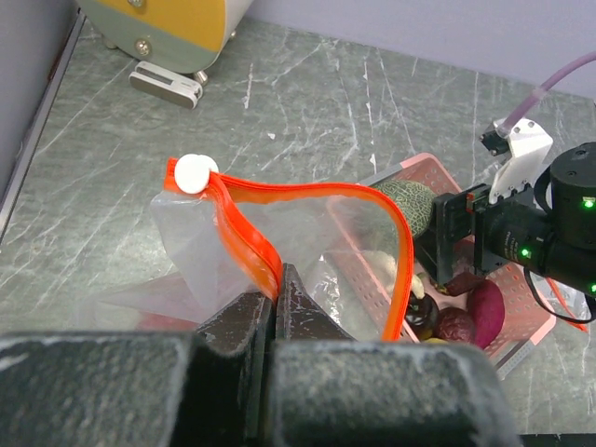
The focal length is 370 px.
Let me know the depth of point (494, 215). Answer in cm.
About 35.2 cm.
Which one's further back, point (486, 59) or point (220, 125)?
Point (486, 59).
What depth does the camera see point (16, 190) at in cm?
About 46.5 cm.
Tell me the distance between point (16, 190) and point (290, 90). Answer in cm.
About 43.8 cm.
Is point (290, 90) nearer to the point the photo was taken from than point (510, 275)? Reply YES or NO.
NO.
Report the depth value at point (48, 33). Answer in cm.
About 55.0 cm.
